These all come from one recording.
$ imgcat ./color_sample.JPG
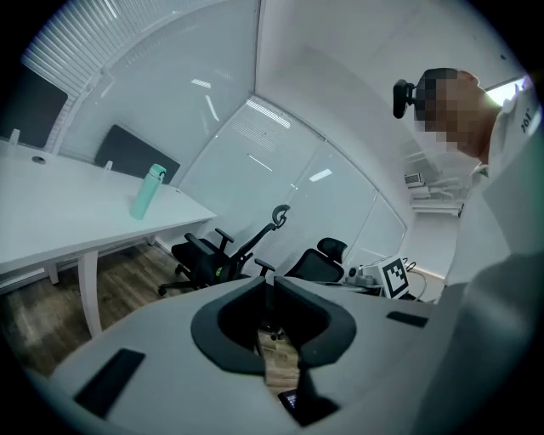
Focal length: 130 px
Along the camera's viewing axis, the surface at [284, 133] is 1.47 m out.
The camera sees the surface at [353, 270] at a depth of 0.22 m.
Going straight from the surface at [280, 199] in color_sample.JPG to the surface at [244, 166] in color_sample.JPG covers 0.57 m.
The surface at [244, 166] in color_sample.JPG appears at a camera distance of 1.43 m.
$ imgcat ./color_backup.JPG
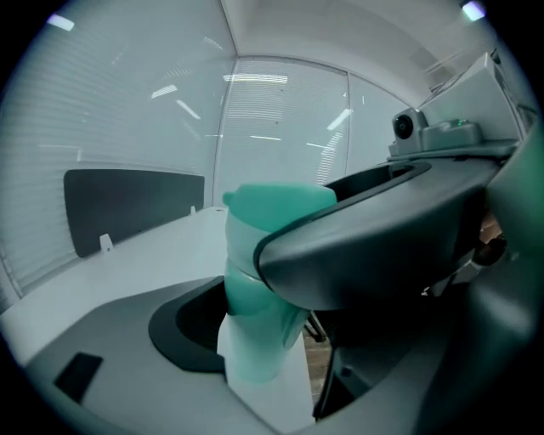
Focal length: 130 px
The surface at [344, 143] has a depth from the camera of 1.00 m.
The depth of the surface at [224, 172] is 1.07 m.
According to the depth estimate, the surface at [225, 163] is 1.06 m from the camera.
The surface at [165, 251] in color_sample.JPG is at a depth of 1.31 m.
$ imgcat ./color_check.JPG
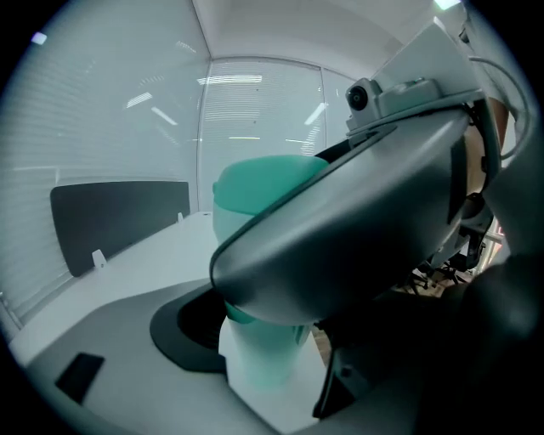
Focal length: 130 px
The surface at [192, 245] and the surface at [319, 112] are 1.48 m apart.
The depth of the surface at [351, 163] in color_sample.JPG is 1.63 m.
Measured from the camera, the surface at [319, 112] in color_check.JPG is 1.01 m away.
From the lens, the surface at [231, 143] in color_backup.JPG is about 1.02 m away.
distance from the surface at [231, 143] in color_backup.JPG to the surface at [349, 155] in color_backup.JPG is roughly 1.08 m
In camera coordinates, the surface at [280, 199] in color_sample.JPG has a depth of 1.51 m.
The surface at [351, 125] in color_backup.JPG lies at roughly 0.96 m from the camera.
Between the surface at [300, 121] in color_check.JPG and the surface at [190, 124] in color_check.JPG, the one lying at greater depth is the surface at [300, 121] in color_check.JPG.
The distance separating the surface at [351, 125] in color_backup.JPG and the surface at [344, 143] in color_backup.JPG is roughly 0.21 m.
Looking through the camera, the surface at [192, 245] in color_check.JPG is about 0.44 m away.
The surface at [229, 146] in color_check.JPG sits 1.01 m from the camera.
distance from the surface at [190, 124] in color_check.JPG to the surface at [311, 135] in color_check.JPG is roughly 1.05 m
